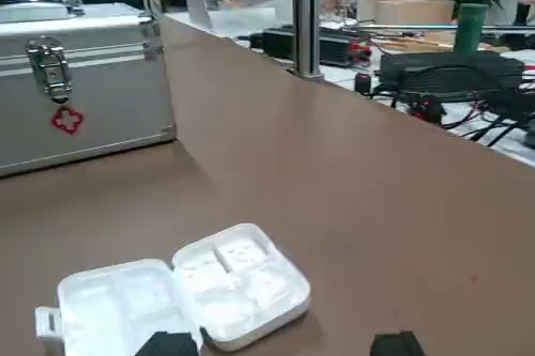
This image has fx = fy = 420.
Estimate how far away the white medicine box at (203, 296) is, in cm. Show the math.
Physical span ≈ 15.4 cm
Edges: (62, 339), (297, 269)
Apparent span = sqrt((297 - 62)^2 + (339 - 269)^2) = 245 px
Depth = focal length * physical span / apparent span = 420 * 15.4 / 245 = 26.4 cm
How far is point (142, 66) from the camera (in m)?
0.489
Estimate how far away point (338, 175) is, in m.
0.480
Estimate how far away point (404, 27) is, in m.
1.203
